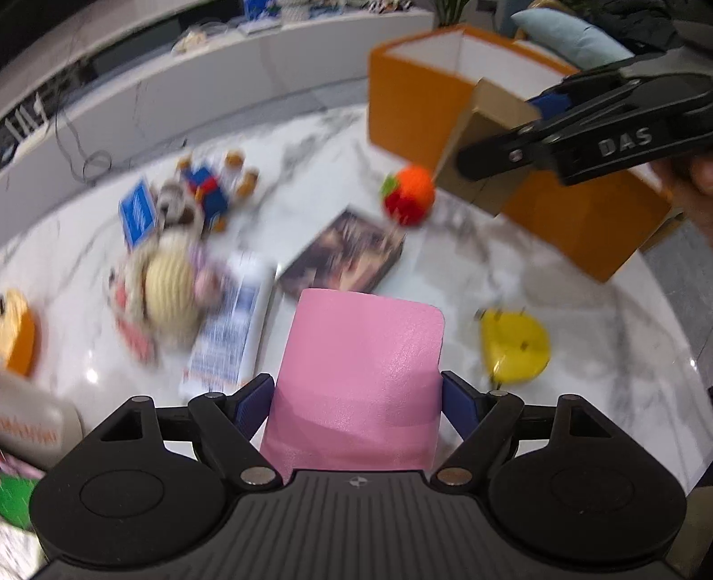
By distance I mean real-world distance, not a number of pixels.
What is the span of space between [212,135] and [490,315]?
47.17 inches

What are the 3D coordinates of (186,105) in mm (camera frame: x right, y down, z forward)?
(-636, -694, 1001)

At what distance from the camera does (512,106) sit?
14.9 centimetres

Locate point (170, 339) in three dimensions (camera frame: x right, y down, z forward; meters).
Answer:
(-0.133, 0.035, 0.212)

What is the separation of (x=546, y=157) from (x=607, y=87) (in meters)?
0.093

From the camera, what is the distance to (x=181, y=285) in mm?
189

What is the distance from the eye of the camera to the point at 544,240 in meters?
0.278

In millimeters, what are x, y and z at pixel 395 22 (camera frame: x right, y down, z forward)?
(161, -1133, 1080)

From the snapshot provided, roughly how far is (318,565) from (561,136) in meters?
0.139

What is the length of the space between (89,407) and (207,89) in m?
1.205

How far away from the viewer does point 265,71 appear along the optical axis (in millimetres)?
1053

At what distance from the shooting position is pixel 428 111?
0.266 m

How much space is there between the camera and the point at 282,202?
307 millimetres

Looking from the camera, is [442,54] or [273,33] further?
[273,33]

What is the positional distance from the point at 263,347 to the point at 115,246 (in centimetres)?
22.0

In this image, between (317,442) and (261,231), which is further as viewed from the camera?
(261,231)

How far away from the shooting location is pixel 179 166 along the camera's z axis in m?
0.262

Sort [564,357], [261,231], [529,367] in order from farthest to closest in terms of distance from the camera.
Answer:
1. [261,231]
2. [564,357]
3. [529,367]

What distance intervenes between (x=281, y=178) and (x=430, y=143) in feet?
0.503

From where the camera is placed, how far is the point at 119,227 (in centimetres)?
30.4

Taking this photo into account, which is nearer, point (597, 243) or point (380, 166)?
point (597, 243)

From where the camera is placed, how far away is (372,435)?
0.121 m

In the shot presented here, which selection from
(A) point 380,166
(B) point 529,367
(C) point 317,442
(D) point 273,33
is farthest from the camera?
(D) point 273,33
